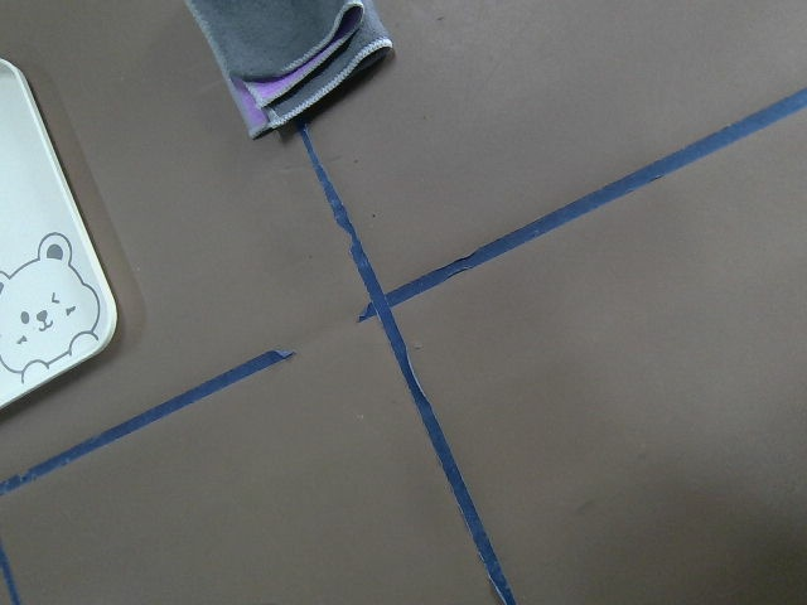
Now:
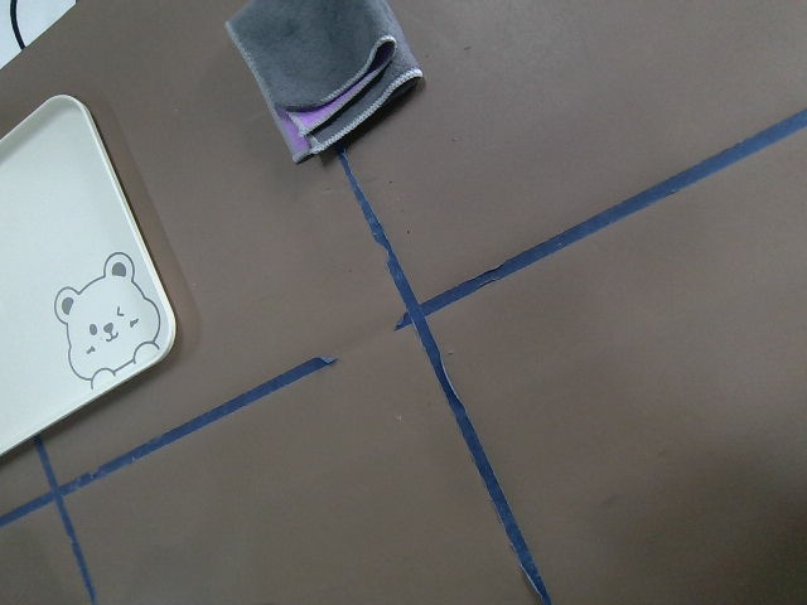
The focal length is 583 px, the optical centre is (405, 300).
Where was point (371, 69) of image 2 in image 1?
[336, 38]
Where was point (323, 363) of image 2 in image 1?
[279, 357]
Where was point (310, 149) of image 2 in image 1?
[269, 123]
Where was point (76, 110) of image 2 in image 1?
[10, 75]
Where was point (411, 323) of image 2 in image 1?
[375, 314]
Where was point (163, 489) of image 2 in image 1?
[100, 494]
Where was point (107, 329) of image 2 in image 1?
[40, 317]
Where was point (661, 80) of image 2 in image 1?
[647, 57]
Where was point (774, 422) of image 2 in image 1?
[760, 424]
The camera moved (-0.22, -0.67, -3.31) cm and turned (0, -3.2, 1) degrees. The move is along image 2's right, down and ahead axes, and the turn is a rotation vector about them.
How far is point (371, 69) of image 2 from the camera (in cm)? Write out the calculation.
Match in image 1: (336, 38)
Lens distortion: small
Without the rotation = (336, 38) rotated by (0, 3.2, -1) degrees = (364, 40)
Parallax in y = 40 - 69 = -29 px
Pixels from centre = 40 - 300 = -260 px
Depth = (focal length * move down - pixels from centre * move ahead) / parallax = (583 * (-0.67) - (-260) * (-3.31)) / (-29) = (-390.61 - 860.6) / (-29) = -1251.21 / (-29) = 43.1 cm
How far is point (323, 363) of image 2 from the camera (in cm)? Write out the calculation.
Match in image 1: (279, 357)
Lens distortion: small
Without the rotation = (279, 357) rotated by (0, 3.2, -1) degrees = (314, 358)
Parallax in x = 314 - 323 = -9 px, too small to triangulate
Estimated depth: about 45.7 cm
